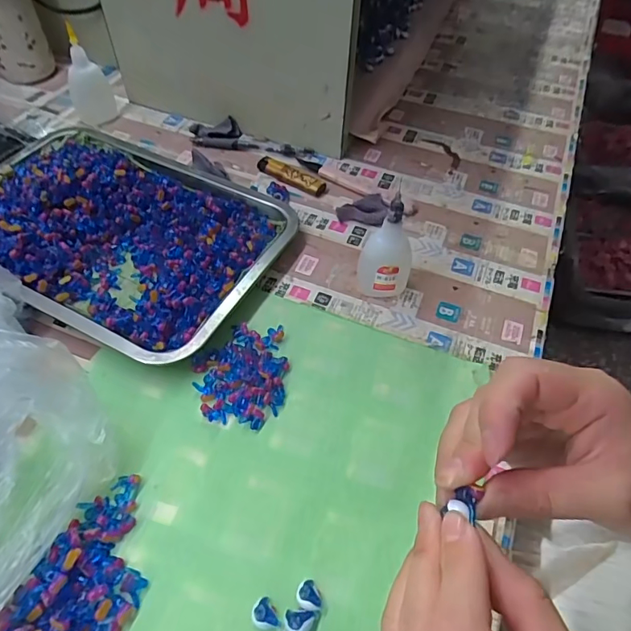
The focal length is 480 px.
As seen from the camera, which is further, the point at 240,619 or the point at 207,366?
the point at 207,366

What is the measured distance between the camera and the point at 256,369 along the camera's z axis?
37.4 cm

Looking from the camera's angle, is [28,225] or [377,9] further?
[377,9]

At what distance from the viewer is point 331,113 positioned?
1.742ft

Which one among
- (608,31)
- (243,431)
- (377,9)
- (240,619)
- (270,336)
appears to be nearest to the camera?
(240,619)

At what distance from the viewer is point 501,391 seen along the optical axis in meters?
0.18

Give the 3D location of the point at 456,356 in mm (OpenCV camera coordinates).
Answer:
(116, 33, 397)

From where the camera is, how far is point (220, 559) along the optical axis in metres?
0.30

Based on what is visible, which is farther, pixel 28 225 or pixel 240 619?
pixel 28 225

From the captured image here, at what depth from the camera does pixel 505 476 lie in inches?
7.18

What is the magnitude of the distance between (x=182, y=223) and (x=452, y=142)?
0.34 meters

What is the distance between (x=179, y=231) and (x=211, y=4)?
0.24 meters

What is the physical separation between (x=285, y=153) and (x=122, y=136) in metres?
0.20

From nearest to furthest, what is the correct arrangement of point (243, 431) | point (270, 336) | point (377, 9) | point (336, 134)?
1. point (243, 431)
2. point (270, 336)
3. point (336, 134)
4. point (377, 9)

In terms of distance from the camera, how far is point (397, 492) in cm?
32.4

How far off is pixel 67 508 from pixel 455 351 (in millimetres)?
300

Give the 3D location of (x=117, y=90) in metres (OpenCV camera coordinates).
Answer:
(-0.267, -0.303, 0.650)

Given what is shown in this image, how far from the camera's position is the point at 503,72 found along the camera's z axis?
699 millimetres

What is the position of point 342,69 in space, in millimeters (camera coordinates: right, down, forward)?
(27, -249, 489)

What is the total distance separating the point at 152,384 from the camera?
36.9 cm

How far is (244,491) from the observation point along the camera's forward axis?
1.058 ft

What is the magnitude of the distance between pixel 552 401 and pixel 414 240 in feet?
1.04

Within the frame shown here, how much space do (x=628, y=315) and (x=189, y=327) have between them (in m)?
1.27
